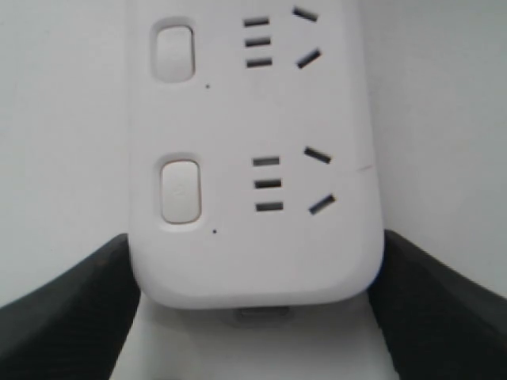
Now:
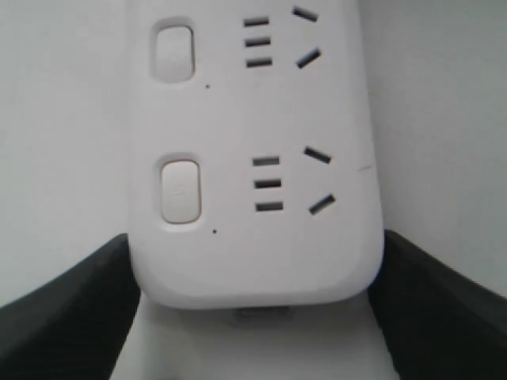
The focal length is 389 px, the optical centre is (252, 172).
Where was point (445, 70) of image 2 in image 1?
[445, 70]
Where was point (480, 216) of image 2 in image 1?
[480, 216]
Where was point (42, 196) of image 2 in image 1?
[43, 197]
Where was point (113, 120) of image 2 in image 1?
[113, 121]
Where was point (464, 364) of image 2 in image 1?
[463, 365]
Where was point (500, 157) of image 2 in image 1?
[500, 157]
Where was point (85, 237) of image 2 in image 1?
[86, 238]
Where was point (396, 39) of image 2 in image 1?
[396, 38]
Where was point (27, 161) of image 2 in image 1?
[28, 162]
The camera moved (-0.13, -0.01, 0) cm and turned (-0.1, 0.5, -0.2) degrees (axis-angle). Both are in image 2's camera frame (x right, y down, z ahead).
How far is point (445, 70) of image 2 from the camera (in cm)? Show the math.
In image 1: (445, 70)
Lens distortion: small
Without the rotation = (445, 70) rotated by (0.1, -0.5, 0.2) degrees = (441, 70)
Disparity in x = 441 - 445 = -4 px, too small to triangulate
Depth: about 13.7 cm
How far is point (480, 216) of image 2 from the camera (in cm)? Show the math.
In image 1: (480, 216)
Lens distortion: small
Without the rotation = (480, 216) rotated by (0.1, -0.5, 0.2) degrees = (475, 216)
Disparity in x = 475 - 480 = -5 px, too small to triangulate
Depth: about 12.9 cm
